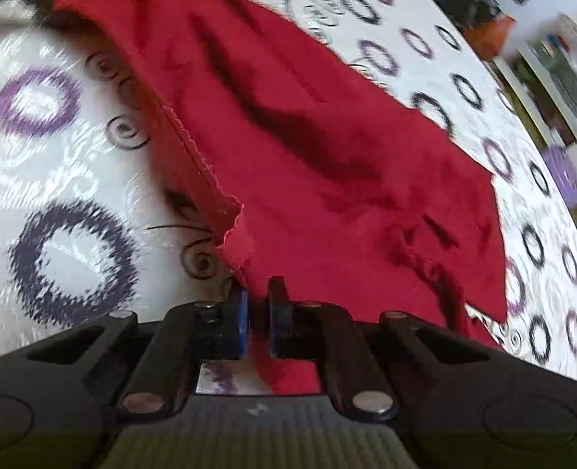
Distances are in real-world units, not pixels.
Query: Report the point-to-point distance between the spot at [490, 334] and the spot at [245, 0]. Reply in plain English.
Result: Best guess: 37.2 cm.
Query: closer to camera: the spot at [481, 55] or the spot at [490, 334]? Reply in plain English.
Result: The nearer one is the spot at [490, 334].
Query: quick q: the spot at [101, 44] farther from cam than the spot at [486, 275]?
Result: nope
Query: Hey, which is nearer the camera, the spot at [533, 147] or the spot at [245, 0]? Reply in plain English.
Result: The spot at [245, 0] is nearer the lens.
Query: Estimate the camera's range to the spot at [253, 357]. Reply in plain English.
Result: Depth: 19.8 cm.
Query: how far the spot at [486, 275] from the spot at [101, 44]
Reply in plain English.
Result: ~37.2 cm
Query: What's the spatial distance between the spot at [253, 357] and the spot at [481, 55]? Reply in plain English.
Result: About 201.3 cm apart.
